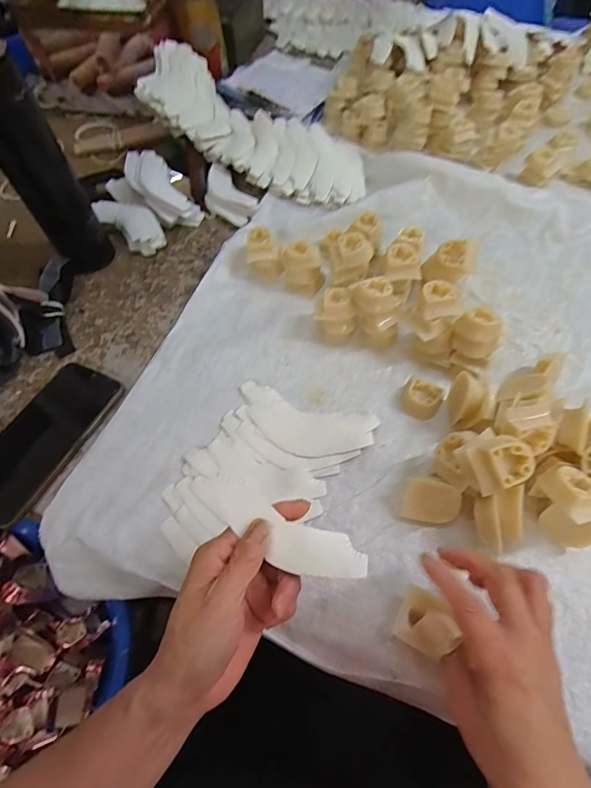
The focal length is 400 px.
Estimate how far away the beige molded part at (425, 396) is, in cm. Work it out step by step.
Endpoints: (400, 390), (440, 407)
True size ~ 4.3 cm
Size in the image = sqrt((440 - 400)**2 + (407 - 390)**2) = 43 px
Distance from the camera = focal length * true size / size in the image = 400 * 4.3 / 43 = 40.0 cm
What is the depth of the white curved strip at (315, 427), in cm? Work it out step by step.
Endpoints: (239, 388), (377, 426)
True size ~ 14.1 cm
Size in the image = sqrt((377 - 239)**2 + (426 - 388)**2) = 143 px
Distance from the camera = focal length * true size / size in the image = 400 * 14.1 / 143 = 39.4 cm
